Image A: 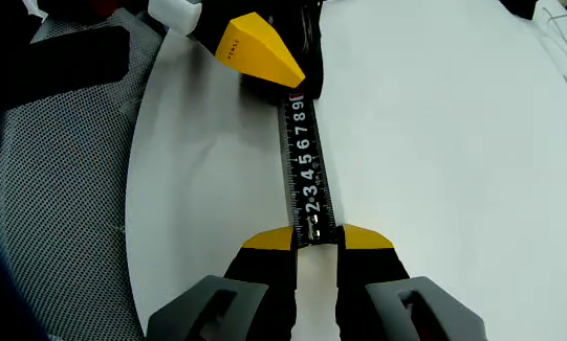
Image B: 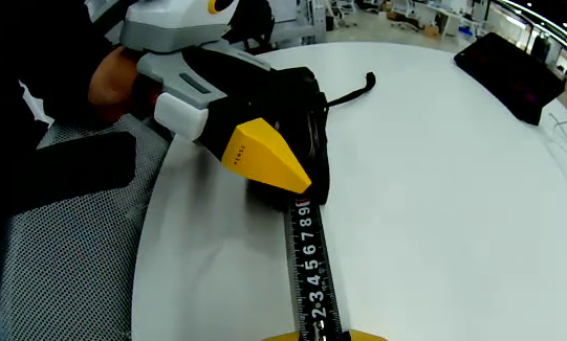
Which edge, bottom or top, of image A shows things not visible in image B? Bottom
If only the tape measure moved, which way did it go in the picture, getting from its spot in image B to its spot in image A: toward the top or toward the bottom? Toward the top
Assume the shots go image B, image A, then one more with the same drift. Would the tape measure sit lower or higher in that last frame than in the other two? Higher
